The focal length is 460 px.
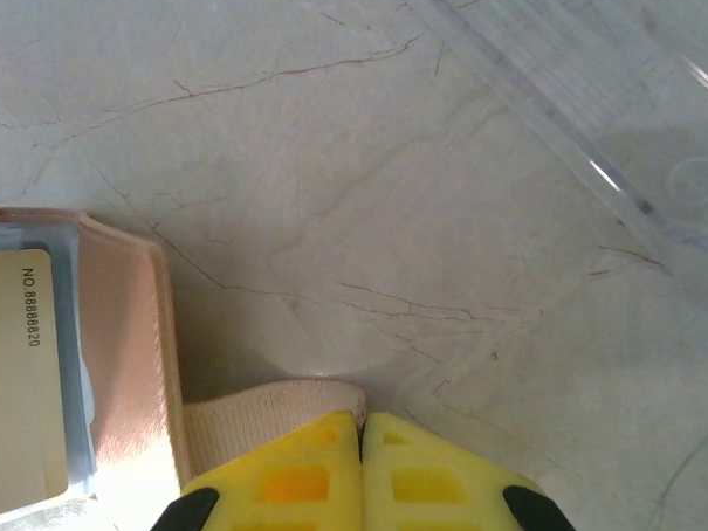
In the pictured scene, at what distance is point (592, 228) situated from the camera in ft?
0.261

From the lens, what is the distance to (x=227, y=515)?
58mm

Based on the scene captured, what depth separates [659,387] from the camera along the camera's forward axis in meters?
0.078

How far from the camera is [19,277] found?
135mm

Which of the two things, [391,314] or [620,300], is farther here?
[391,314]

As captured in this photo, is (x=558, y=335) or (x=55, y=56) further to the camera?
(x=55, y=56)

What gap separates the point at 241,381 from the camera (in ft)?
0.408

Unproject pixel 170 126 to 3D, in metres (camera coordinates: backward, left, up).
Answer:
(-0.125, 0.050, 0.038)

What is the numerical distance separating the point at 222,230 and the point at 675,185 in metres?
0.098

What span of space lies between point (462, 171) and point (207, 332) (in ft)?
0.269

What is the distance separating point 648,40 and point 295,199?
7.3 centimetres

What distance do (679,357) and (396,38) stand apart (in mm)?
78

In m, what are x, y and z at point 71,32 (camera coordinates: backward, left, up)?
(-0.139, 0.086, 0.072)

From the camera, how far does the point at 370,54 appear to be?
0.311 feet

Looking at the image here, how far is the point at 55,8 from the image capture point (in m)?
0.141

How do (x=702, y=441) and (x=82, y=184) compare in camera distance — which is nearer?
(x=702, y=441)

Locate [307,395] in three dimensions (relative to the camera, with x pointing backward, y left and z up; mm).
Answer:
(-113, 12, -32)

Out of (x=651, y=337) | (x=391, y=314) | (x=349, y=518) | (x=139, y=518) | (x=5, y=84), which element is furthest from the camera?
(x=5, y=84)

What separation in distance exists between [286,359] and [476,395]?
4.8 centimetres

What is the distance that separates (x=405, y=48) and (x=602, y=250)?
0.176 ft

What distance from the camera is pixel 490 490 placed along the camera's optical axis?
0.206ft

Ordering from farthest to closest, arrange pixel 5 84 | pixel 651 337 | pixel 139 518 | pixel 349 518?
pixel 5 84
pixel 139 518
pixel 651 337
pixel 349 518

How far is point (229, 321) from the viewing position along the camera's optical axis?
12.3 centimetres
